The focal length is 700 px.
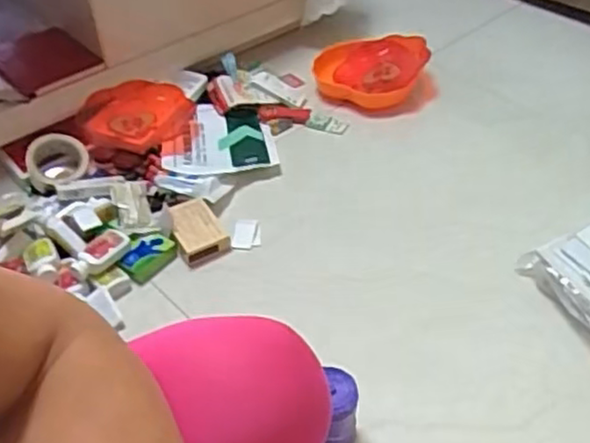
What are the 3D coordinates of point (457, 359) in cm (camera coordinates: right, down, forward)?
(22.2, 18.8, 94.6)

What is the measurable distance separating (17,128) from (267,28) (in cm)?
62.2

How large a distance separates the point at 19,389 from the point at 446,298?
81.7cm

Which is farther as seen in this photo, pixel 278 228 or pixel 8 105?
pixel 8 105

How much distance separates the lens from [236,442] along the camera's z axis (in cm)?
35.6

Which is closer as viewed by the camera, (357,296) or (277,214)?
(357,296)

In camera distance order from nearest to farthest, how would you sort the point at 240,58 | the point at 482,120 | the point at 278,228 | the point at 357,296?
the point at 357,296
the point at 278,228
the point at 482,120
the point at 240,58

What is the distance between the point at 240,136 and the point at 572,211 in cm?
62.2

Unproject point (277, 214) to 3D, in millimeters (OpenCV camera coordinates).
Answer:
(-30, -13, 1185)

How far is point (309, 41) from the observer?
5.296ft

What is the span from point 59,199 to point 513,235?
0.759 meters

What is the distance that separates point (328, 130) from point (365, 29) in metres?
0.354

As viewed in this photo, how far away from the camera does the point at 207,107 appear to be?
1.406 m

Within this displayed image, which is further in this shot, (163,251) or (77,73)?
(77,73)

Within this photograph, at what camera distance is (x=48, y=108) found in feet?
4.422

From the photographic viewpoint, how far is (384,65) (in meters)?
1.457

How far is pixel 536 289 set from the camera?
1.042 m

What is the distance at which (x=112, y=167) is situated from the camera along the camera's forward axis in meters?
1.295

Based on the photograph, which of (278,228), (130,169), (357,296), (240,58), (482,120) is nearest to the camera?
(357,296)

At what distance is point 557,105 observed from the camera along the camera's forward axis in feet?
4.770

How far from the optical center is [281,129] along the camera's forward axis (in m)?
1.378

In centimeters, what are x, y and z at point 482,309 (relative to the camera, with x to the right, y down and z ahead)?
(27.9, 13.1, 102.9)

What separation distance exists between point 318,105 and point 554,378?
0.753 m
